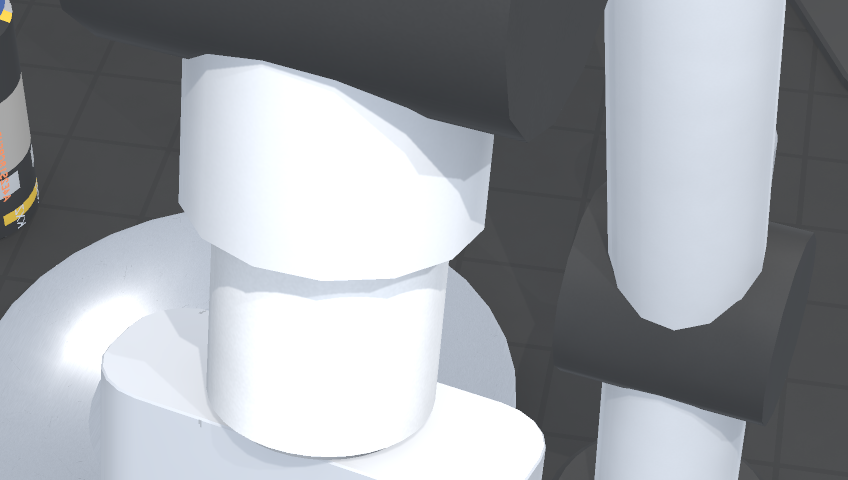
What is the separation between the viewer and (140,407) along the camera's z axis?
0.488 meters

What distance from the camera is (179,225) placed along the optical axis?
119.5 cm

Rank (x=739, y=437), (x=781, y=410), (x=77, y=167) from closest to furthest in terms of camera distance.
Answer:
(x=739, y=437)
(x=781, y=410)
(x=77, y=167)

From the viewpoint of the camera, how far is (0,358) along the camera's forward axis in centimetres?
112.4

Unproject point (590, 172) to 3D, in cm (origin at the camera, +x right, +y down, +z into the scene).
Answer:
(9.1, -3.7, 125.8)

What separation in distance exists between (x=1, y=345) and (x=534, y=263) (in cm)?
27.8

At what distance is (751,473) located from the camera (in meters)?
1.050

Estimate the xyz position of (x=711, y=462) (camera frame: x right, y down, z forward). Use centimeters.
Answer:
(12.1, 9.4, 97.1)

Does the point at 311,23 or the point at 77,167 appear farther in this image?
the point at 77,167

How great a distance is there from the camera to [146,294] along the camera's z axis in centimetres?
117.2

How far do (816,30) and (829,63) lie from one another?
25mm

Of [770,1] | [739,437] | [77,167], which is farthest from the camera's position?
[77,167]

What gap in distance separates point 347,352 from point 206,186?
0.044 m

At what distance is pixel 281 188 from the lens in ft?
1.413

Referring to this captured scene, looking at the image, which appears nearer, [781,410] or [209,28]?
[209,28]

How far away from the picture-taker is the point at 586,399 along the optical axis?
3.715 ft

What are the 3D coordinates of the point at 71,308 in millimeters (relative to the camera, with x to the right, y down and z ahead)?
(-177, 34, 1157)

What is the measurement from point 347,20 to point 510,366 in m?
0.729

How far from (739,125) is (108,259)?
46.1 centimetres

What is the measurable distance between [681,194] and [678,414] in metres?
0.142

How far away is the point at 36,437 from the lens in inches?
43.17

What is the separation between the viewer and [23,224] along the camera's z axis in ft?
3.987
